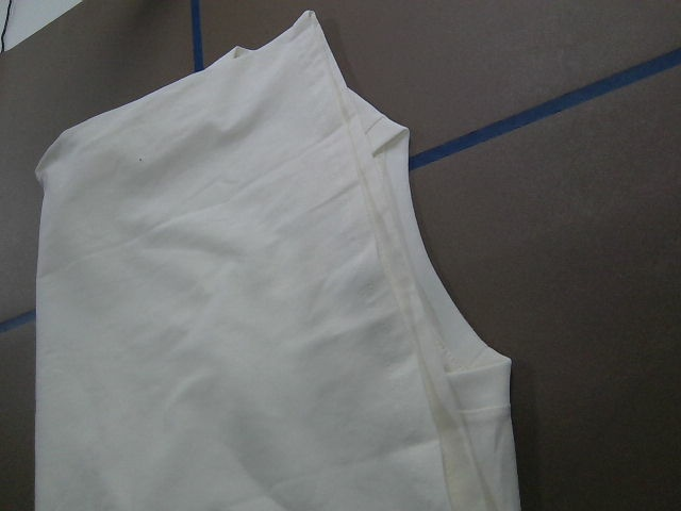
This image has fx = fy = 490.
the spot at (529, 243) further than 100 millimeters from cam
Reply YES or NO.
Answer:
YES
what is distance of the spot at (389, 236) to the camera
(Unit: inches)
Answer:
12.1 inches
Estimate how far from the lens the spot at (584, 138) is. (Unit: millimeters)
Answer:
283 millimeters
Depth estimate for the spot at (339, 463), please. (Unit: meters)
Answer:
0.273 meters
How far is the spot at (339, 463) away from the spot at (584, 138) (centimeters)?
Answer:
23.1 centimeters
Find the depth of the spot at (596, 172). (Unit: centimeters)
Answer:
27.4 centimeters
